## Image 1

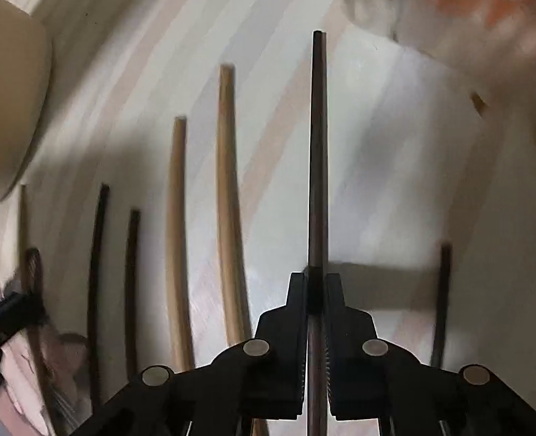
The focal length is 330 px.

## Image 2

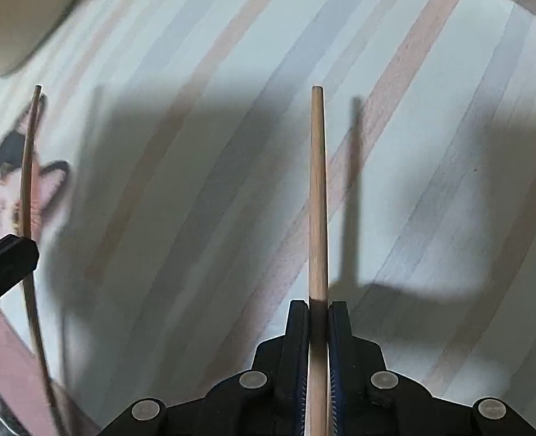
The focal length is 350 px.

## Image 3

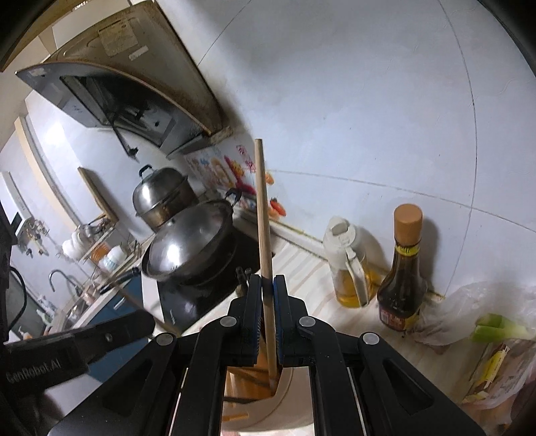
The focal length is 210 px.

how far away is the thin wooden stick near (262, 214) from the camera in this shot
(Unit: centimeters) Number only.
14.2

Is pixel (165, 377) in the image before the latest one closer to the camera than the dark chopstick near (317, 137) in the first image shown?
no

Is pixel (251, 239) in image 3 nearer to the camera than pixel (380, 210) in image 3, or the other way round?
pixel (380, 210) in image 3

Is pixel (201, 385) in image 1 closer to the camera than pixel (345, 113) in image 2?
yes

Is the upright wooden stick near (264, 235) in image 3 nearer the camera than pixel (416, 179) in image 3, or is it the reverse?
upright wooden stick near (264, 235) in image 3

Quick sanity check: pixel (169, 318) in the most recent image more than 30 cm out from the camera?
yes

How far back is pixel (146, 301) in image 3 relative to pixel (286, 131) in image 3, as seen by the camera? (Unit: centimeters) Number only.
38.8

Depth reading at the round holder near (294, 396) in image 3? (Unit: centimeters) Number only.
14.6

